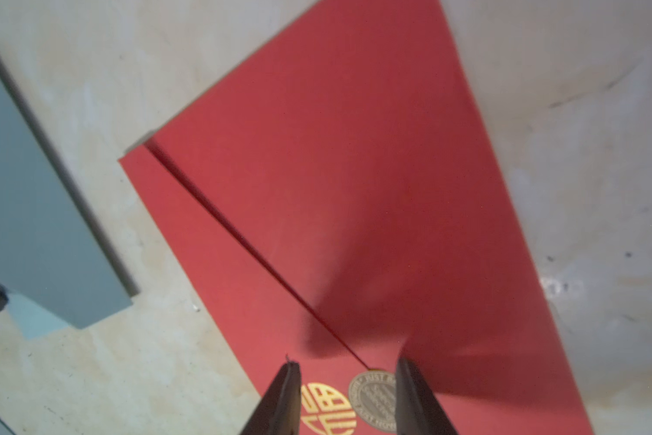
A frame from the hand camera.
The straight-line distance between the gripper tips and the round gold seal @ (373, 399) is 0.016 m.
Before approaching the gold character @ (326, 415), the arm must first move 0.009 m left and 0.028 m down.
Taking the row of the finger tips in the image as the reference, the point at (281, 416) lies below it.
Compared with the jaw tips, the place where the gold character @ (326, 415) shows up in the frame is lower.
